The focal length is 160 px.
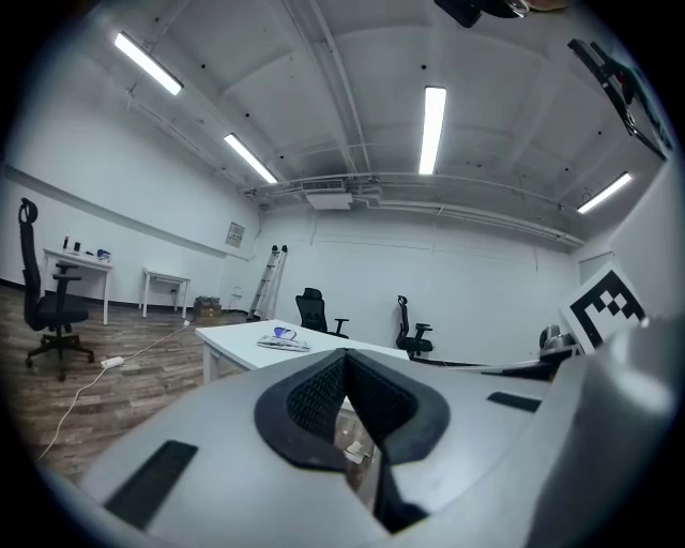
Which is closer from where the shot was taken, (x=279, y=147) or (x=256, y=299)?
(x=279, y=147)

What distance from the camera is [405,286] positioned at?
2.805 metres

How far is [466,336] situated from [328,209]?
3.683 m

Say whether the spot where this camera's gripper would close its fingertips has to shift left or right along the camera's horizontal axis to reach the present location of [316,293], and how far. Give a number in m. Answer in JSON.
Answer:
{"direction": "left", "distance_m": 0.420}

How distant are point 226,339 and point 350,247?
2862mm

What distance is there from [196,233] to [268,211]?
1983 millimetres

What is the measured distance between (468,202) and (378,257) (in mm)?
2263

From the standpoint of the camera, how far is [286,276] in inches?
137.20

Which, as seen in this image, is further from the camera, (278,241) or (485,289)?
(278,241)

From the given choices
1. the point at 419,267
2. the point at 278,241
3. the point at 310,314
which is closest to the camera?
the point at 310,314

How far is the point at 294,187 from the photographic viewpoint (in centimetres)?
318.6

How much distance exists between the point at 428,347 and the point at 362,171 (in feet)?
10.831

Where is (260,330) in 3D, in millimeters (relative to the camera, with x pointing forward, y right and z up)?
(777, -436, -306)

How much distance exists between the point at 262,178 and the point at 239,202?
859 mm

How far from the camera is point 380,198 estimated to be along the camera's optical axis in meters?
2.702

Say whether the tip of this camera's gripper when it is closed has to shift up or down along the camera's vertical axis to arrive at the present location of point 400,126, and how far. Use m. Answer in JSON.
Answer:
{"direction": "up", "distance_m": 2.214}

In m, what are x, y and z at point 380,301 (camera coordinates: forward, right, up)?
(2.874, 0.683, -0.524)

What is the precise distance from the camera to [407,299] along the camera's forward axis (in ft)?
9.041

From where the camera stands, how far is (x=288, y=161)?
272.4 cm

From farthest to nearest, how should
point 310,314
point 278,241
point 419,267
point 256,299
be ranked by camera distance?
point 278,241, point 256,299, point 419,267, point 310,314

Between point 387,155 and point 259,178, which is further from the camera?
point 259,178

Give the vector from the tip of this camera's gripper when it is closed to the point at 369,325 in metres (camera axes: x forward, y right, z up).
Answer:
(2.733, 0.481, -0.921)

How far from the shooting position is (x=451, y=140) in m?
1.862

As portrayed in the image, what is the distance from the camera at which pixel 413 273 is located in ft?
9.198

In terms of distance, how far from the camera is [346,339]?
0.925 meters

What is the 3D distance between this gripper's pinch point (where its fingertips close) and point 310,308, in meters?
2.304

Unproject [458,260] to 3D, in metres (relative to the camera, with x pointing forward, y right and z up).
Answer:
(2.621, 2.141, 0.222)
